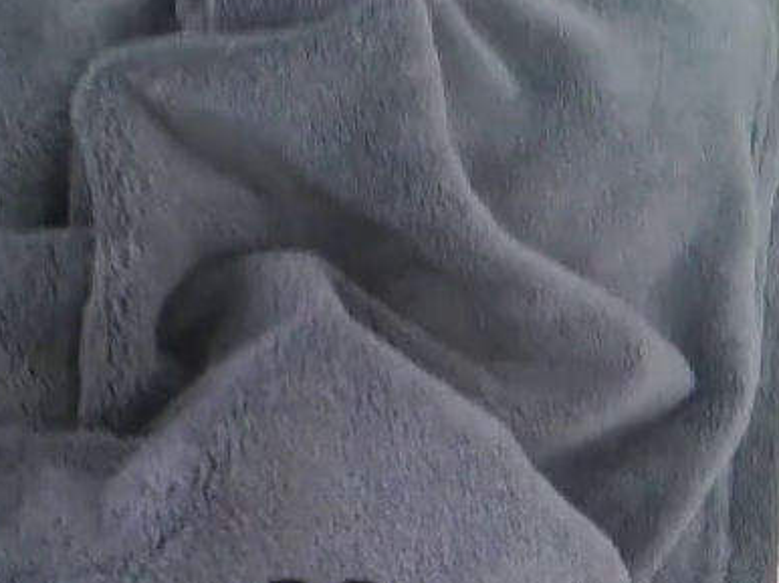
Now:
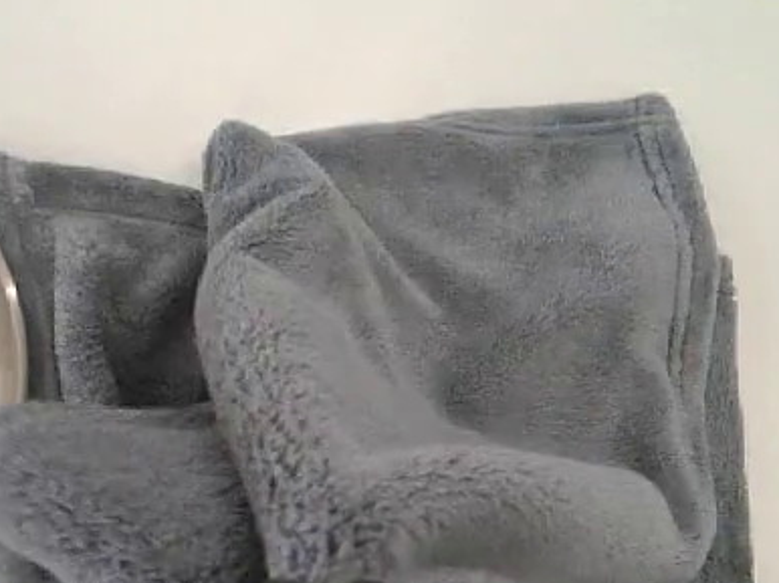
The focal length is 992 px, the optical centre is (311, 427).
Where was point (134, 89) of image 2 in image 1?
out of view
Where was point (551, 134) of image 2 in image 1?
out of view
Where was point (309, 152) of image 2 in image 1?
out of view
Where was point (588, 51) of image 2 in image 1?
out of view
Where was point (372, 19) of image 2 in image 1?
out of view
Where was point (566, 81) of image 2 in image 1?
out of view
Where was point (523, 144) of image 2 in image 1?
out of view
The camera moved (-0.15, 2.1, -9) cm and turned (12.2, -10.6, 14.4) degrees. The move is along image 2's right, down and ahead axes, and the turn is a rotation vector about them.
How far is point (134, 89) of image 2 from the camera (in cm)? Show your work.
Same point in image 1: out of view, so can't triangulate
Depth by eye ≈ 42.6 cm
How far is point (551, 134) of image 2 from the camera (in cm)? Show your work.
Same point in image 1: out of view, so can't triangulate
Depth by eye ≈ 43.1 cm
